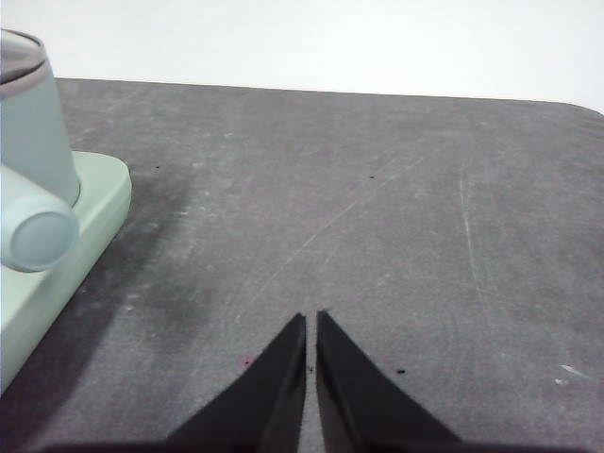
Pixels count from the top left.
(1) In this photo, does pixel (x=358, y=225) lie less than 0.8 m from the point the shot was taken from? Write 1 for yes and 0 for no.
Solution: 1
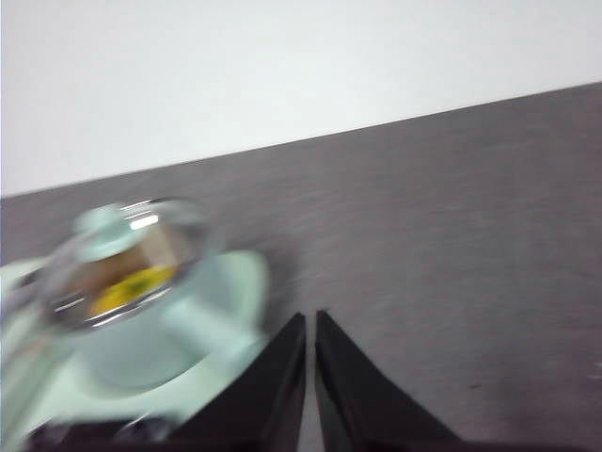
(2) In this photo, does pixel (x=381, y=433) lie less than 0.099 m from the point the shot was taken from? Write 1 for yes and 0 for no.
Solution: 1
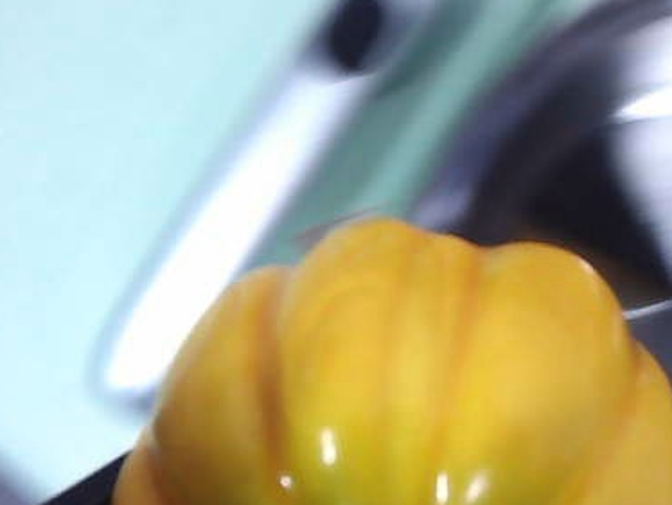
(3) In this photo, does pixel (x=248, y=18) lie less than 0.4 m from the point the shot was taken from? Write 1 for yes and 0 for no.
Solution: 1
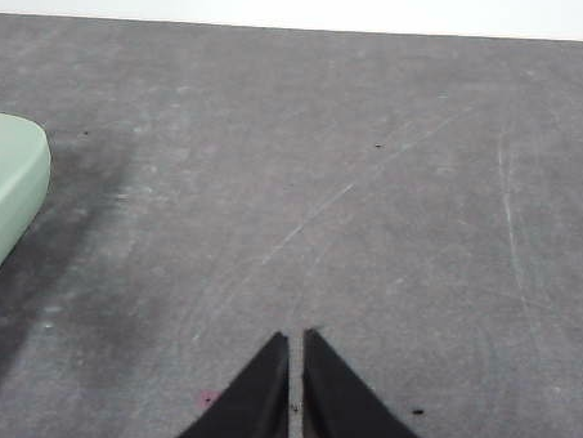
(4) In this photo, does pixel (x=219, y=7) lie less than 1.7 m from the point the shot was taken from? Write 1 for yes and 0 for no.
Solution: 1
